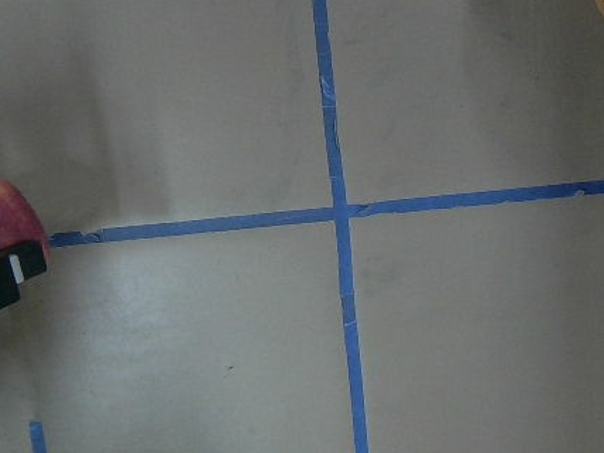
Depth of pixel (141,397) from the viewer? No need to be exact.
Around 0.50 meters.
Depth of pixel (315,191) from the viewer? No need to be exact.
Around 0.48 meters.
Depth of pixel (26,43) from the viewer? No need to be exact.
Around 0.47 meters.
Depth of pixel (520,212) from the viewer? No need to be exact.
Around 0.47 meters.
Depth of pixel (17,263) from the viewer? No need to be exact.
Around 0.39 meters.
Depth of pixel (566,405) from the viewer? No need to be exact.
Around 0.49 meters.
